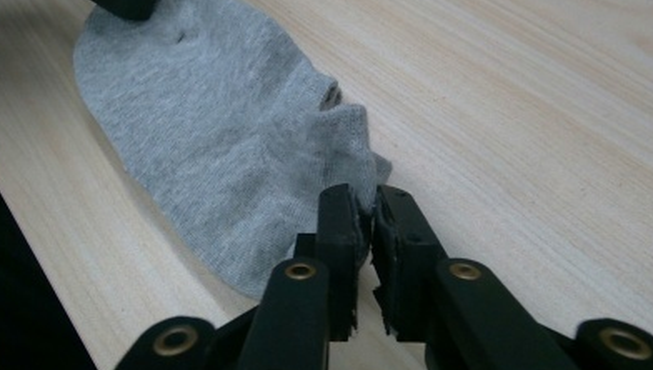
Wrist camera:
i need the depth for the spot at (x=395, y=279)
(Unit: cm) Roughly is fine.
7 centimetres
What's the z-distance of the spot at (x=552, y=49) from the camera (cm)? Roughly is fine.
16 centimetres
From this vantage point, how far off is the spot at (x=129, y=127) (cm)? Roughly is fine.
15 centimetres
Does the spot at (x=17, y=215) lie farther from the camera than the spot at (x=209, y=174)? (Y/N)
Y
